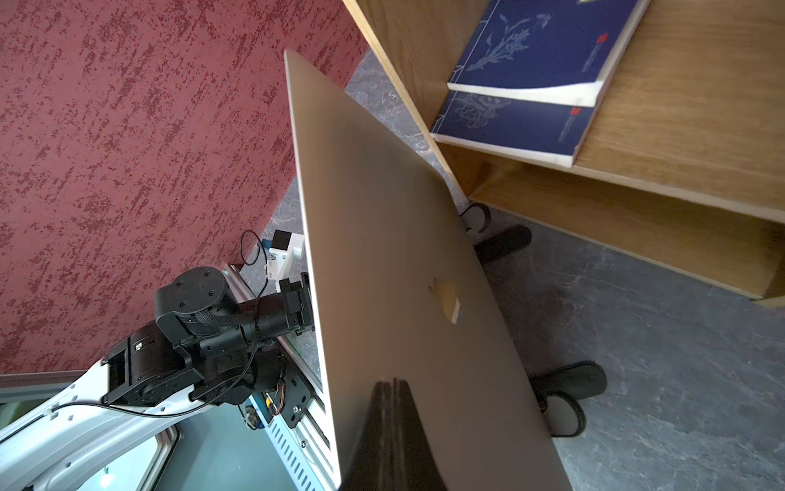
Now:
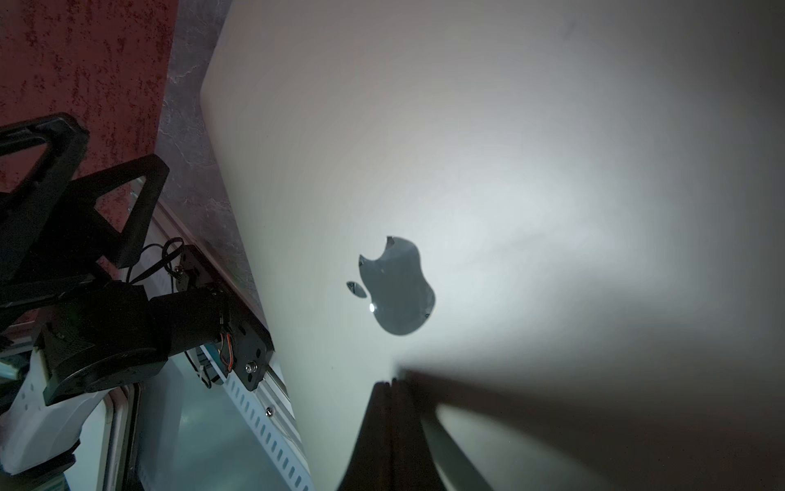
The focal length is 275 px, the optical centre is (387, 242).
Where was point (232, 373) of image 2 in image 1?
[277, 416]
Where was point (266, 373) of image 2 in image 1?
[305, 416]
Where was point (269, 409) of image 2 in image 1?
[303, 442]
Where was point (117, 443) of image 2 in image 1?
[148, 486]
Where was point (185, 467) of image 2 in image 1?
out of view
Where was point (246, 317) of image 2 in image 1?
[299, 375]
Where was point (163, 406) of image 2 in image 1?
[195, 456]
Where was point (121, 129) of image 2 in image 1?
[228, 242]
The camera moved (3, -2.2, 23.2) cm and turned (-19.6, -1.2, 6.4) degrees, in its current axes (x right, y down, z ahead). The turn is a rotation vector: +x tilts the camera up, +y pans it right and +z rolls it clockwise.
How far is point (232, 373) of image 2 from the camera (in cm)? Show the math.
Same point in image 1: (277, 416)
Lens distortion: small, but non-square pixels can throw off triangulation
Depth ~ 35.2 cm
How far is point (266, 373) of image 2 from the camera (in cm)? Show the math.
Same point in image 1: (305, 416)
Lens distortion: small, but non-square pixels can throw off triangulation
Depth ~ 31.0 cm
